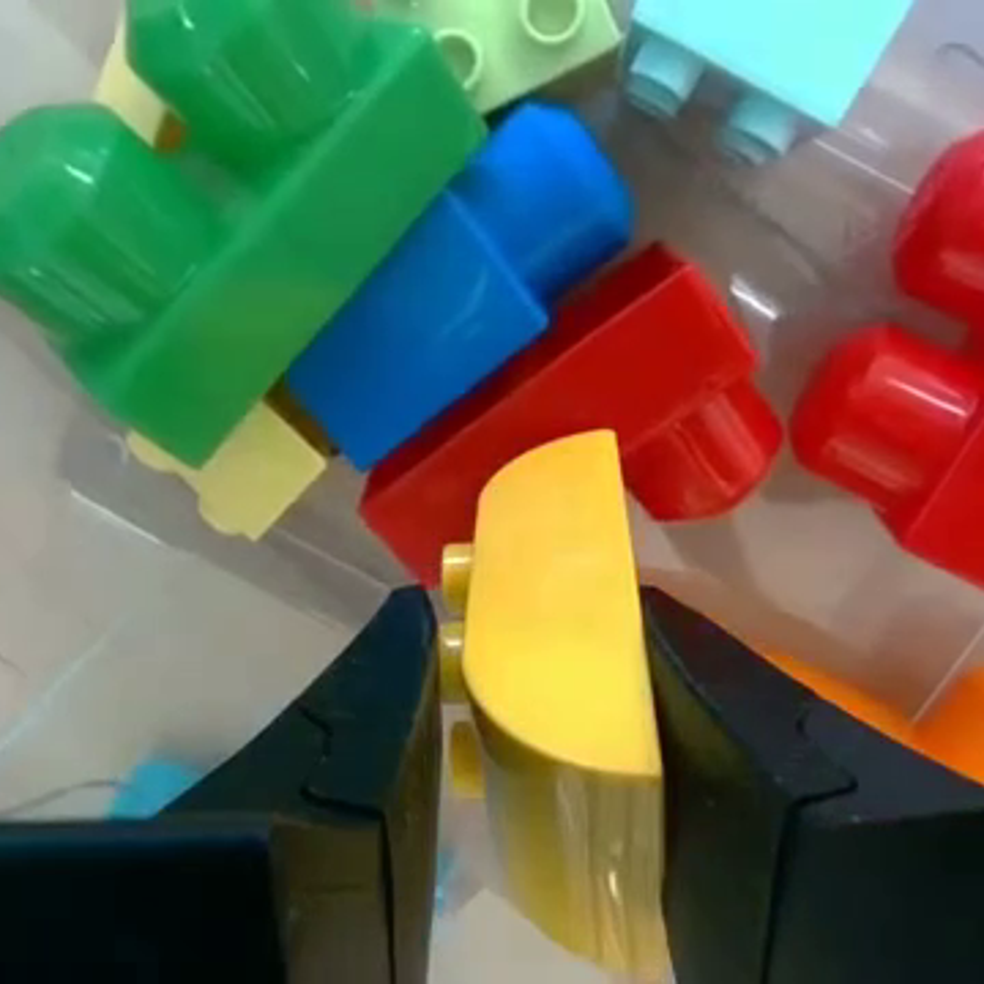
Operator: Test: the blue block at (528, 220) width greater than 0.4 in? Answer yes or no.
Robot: Yes
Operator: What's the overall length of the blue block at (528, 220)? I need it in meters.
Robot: 0.058 m
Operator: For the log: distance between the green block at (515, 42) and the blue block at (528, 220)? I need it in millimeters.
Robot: 26 mm
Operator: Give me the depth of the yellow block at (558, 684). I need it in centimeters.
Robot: 8.8 cm
